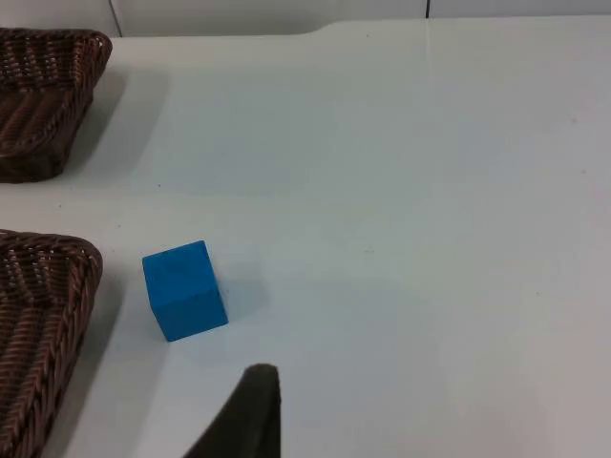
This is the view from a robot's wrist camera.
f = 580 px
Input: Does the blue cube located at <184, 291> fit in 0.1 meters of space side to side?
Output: Yes.
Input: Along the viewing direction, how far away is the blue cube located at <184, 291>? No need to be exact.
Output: It's roughly 42 centimeters from the lens.
